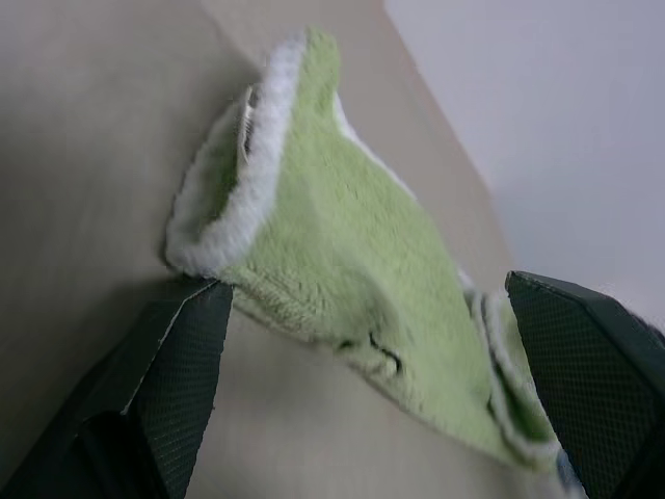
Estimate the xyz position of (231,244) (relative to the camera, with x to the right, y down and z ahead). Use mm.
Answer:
(-22, -1, 90)

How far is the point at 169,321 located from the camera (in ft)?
0.222

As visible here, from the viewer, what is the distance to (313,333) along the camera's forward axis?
121 millimetres

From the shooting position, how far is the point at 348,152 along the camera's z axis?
0.538 ft

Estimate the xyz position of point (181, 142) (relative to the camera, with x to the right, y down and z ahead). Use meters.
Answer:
(-0.041, -0.029, 0.111)

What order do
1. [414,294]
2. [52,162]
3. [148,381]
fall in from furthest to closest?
[414,294] > [52,162] > [148,381]

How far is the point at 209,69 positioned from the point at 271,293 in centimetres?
8.3

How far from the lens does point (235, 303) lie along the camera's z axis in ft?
0.331

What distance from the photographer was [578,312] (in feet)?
0.244

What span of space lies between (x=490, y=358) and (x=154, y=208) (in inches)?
8.93

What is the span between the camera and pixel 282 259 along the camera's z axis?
0.104 metres

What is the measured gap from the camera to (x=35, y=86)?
0.281ft

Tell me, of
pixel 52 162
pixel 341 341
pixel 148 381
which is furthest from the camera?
pixel 341 341

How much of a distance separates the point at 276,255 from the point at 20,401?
5.7 centimetres

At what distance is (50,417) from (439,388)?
160 mm

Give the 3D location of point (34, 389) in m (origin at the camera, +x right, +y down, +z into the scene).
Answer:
(-0.051, 0.024, 0.069)

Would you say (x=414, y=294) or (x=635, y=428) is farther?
(x=414, y=294)

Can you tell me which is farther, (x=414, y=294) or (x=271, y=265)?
(x=414, y=294)

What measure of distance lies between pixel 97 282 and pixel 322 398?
0.253 ft

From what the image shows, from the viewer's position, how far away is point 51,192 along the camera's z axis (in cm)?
8.1

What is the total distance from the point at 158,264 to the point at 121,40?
6.4 centimetres

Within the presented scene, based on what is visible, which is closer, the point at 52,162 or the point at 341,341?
the point at 52,162

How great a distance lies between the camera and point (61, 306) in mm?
76
